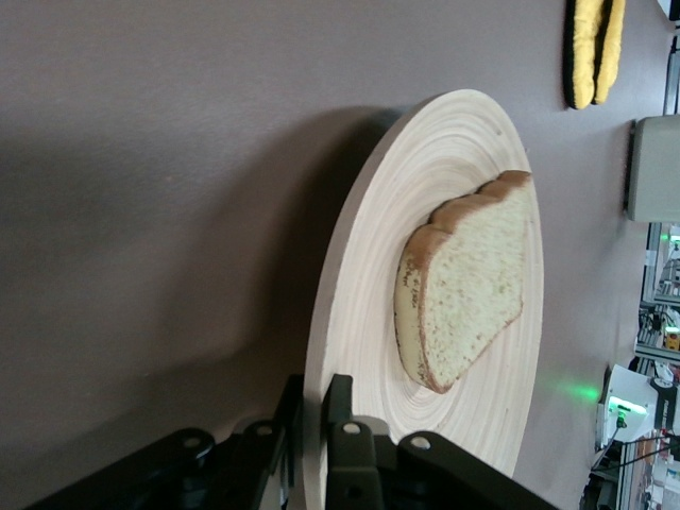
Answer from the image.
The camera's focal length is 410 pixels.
Does the camera see the spot at x=337, y=428 at a greater distance than the bread located at x=468, y=282? No.
Does the camera see the spot at x=489, y=112 at a greater distance than the plate located at x=361, y=319? Yes.
Does the camera see the spot at x=540, y=46 at a greater distance than the spot at x=610, y=114? No.
Does the camera see the spot at x=612, y=94 at a greater distance than the spot at x=496, y=342? Yes.
What distance is the spot at x=451, y=412 from the camera at (centimetres)? 28.8
